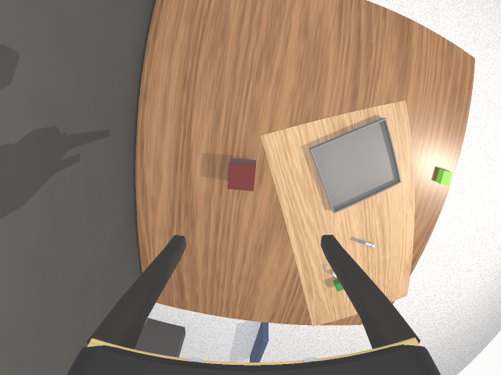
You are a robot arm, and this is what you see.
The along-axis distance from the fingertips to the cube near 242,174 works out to 24.1 cm.
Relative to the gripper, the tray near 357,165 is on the right.
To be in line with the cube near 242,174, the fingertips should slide 1.8 cm left.
